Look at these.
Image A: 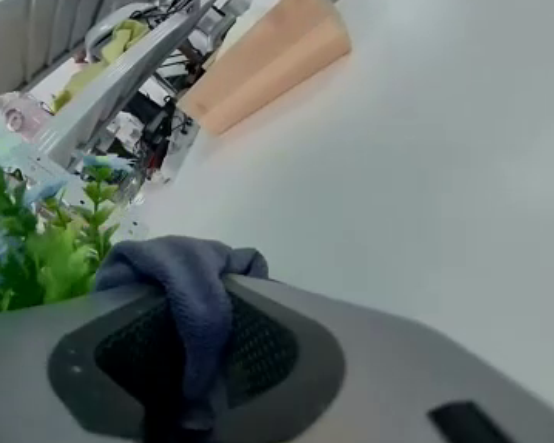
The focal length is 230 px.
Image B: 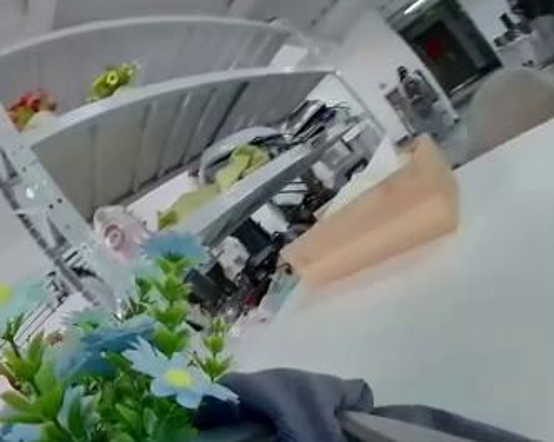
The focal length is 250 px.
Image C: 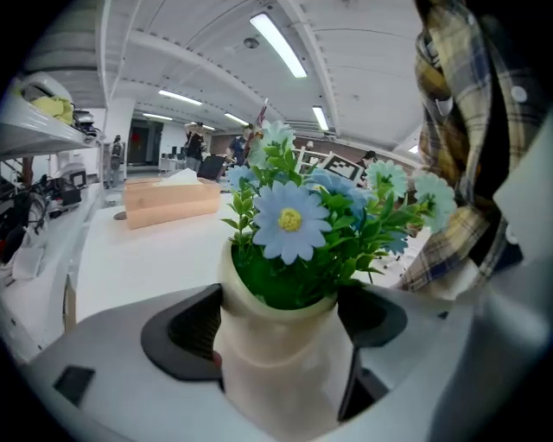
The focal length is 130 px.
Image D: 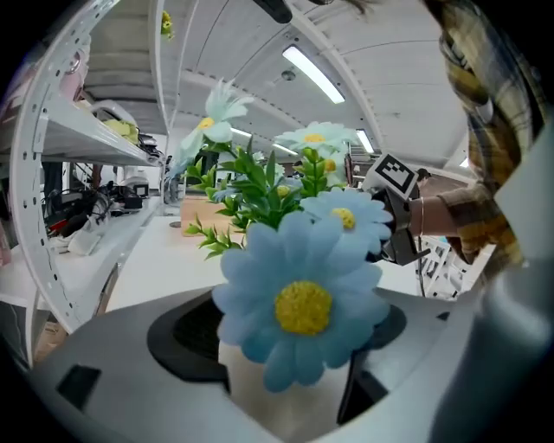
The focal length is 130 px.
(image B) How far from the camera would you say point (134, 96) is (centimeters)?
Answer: It's roughly 70.4 centimeters from the lens.
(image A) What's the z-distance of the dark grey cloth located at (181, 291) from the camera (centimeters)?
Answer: Somewhere near 8.7 centimeters.
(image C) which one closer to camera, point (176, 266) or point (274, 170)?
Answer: I'd say point (274, 170).
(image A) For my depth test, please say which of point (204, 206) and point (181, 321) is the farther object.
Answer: It's point (204, 206).
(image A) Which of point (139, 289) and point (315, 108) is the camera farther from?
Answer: It's point (315, 108).
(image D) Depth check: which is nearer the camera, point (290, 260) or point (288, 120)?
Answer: Point (290, 260) is nearer the lens.
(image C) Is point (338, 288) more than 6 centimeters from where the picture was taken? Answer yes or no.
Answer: yes
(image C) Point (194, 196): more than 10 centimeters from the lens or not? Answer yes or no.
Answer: yes
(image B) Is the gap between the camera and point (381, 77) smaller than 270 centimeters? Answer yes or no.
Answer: no
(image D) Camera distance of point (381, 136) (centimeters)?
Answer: 245.8 centimeters or so.
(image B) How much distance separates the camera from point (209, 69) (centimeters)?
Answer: 157.6 centimeters.
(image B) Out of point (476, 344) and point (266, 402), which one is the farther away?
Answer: Point (476, 344) is farther.
